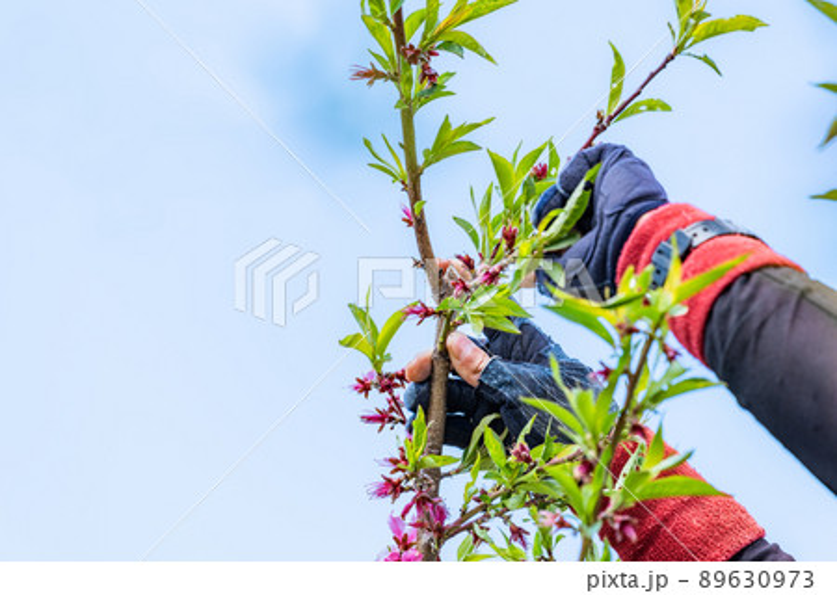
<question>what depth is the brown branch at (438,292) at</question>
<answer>Maybe 100.1 centimeters.</answer>
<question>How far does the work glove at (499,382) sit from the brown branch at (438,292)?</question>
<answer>They're about 9.8 centimeters apart.</answer>
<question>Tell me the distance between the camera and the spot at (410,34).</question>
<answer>Its depth is about 98.0 centimeters.</answer>
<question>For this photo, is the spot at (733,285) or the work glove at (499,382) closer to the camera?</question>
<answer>the spot at (733,285)</answer>
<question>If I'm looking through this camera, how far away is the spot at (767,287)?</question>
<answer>Estimated at 66.4 centimeters.</answer>
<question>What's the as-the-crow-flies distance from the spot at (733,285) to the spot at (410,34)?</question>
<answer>It comes to 41.7 centimeters.</answer>
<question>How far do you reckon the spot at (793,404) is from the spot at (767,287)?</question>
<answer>Approximately 6.7 centimeters.</answer>
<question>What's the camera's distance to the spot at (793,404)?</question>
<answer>It's about 65.0 centimeters away.</answer>
